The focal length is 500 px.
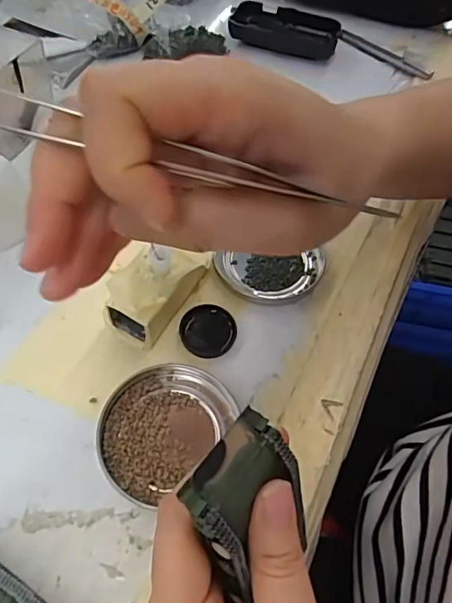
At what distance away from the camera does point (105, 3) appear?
0.474 m

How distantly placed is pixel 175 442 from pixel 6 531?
9.5cm

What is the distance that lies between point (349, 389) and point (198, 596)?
0.171m

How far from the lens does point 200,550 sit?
0.179m

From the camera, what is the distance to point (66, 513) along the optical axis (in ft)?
0.881

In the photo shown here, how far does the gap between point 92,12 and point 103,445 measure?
417mm

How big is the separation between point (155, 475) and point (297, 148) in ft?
0.640

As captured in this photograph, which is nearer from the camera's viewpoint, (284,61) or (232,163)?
(232,163)

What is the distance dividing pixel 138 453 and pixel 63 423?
0.156 ft

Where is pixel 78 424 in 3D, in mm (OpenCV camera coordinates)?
(-84, 70, 292)

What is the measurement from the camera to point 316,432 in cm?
30.0

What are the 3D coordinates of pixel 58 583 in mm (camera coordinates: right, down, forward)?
(-82, 137, 252)

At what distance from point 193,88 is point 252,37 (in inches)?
16.80

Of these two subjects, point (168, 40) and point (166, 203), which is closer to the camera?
point (166, 203)

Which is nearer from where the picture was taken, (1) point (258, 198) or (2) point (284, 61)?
(1) point (258, 198)

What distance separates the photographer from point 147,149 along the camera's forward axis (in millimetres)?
135

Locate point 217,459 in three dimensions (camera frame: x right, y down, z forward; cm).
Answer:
(-0.3, 5.5, 18.1)

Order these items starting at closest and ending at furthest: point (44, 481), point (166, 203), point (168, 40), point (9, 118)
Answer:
1. point (166, 203)
2. point (44, 481)
3. point (9, 118)
4. point (168, 40)

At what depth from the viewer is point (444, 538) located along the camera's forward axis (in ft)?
0.903

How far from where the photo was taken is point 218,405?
304mm

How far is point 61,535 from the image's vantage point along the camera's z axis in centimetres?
26.3

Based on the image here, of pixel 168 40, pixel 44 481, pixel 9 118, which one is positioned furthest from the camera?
pixel 168 40

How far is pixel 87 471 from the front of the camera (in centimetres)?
28.0
